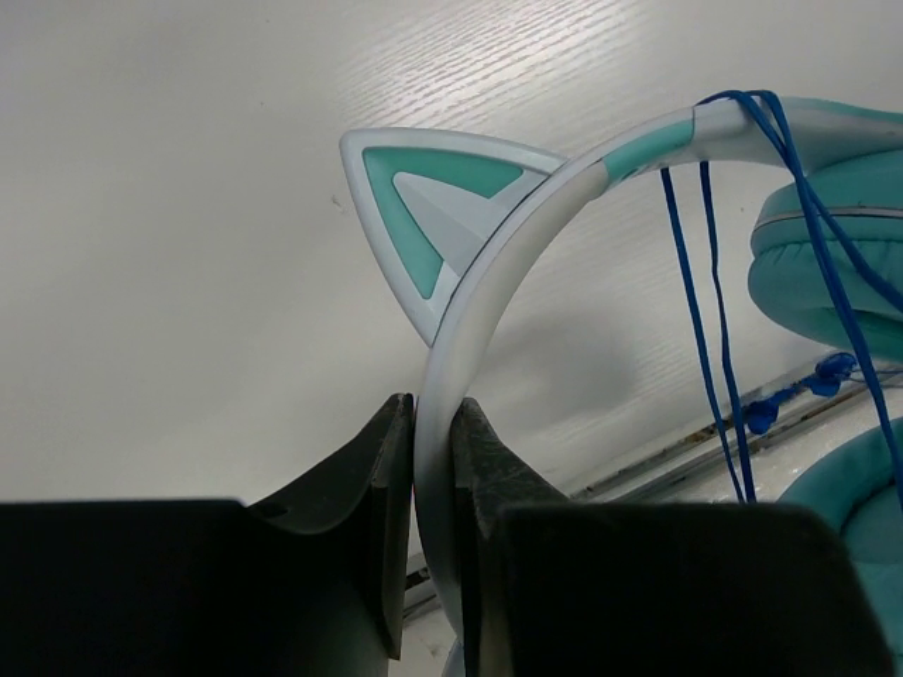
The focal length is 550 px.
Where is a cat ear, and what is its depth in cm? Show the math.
Position in the image: (433, 191)
Edge pixels: (341, 139), (485, 243)
Apparent size = √((485 − 341)² + (243 − 139)²) = 178 px
Real size ≈ 4.5 cm
Distance from the camera = focal length × real size / apparent size = 550 × 4.5 / 178 = 13.9 cm
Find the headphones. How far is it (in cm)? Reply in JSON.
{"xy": [459, 210], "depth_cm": 13.1}
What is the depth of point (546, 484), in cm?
8.8
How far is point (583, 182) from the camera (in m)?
0.127
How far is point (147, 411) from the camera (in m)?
0.288
